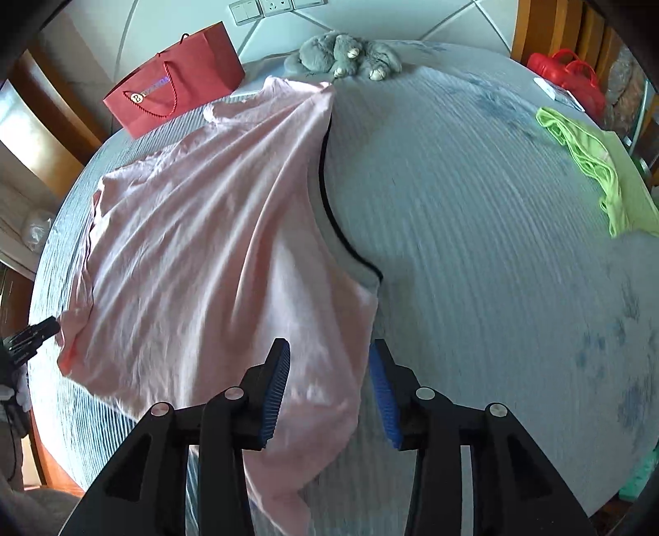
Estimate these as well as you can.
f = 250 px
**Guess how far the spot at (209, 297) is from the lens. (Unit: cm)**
Around 18.6 centimeters

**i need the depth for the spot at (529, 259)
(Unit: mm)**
Around 160 millimeters

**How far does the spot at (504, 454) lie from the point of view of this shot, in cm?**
Around 4.5 centimeters

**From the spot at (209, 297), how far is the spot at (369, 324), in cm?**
Around 12.4 centimeters

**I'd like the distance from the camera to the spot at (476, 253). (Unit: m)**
Around 0.170 meters

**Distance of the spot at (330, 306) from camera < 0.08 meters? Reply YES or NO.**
NO

